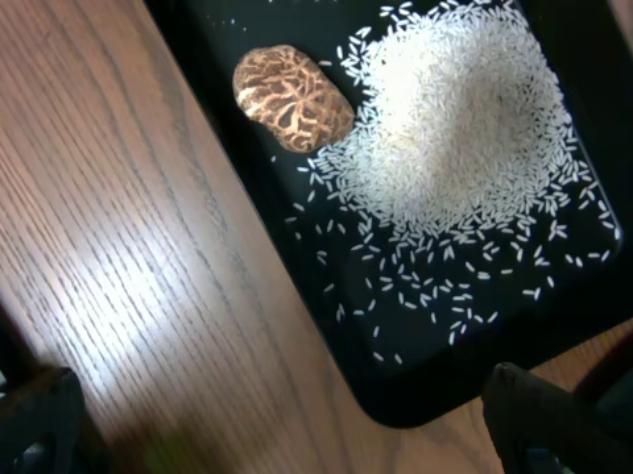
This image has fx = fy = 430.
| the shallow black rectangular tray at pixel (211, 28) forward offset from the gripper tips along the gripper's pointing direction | 7in |
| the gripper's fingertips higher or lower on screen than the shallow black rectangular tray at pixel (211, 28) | Lower |
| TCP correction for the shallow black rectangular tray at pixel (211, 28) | Left 2in, up 3in |
